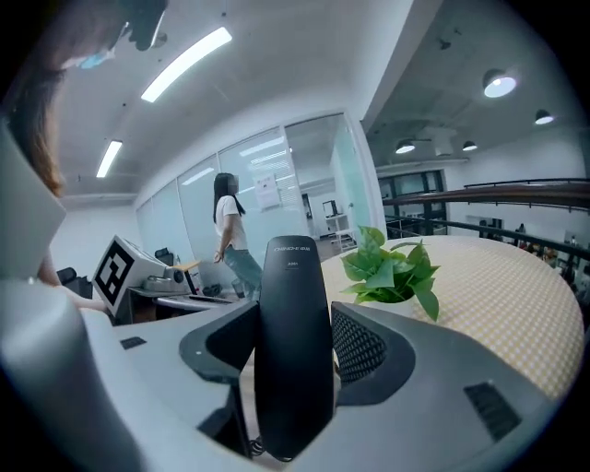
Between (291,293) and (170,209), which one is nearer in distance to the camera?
(291,293)

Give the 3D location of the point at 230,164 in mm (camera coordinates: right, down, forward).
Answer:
(-955, -1083, 1908)

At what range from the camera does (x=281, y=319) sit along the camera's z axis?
8.4 cm

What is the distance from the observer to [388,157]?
3.527 m

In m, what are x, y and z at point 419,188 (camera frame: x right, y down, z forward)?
(4.728, -1.730, 3.989)

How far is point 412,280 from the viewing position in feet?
0.659

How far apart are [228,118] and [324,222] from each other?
4129 millimetres

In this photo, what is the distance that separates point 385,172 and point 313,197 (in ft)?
8.789

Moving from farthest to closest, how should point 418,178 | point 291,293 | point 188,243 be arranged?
point 418,178
point 188,243
point 291,293

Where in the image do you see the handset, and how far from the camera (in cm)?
(292, 331), 7.9 cm

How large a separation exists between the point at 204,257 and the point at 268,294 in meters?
2.743

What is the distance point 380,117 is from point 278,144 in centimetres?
326.6

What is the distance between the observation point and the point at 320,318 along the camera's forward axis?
0.283 feet

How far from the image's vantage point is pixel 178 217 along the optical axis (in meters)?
2.268

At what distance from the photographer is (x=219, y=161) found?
1.930m

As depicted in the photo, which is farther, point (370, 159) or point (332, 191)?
point (332, 191)

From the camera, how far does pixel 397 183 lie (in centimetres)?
419.9

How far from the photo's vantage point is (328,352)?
0.072 meters
